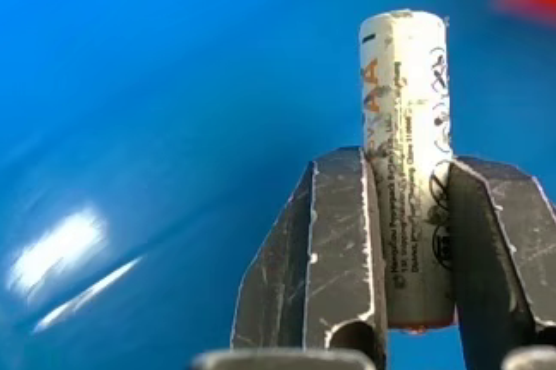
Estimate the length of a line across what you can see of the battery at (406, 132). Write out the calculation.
Actual size ≈ 4.7 cm
Edges: (400, 10), (417, 327)
Size in pixels = √((417 − 400)² + (327 − 10)²) = 317 px
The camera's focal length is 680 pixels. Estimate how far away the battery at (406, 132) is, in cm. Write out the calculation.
Depth = focal length × actual size ÷ size in pixels = 680 × 4.7 ÷ 317 = 10.1 cm
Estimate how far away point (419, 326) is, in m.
0.096
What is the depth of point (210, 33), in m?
0.134
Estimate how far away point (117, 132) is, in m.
0.129
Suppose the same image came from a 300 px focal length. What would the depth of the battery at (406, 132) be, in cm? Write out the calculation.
Depth = focal length × actual size ÷ size in pixels = 300 × 4.7 ÷ 317 = 4.4 cm
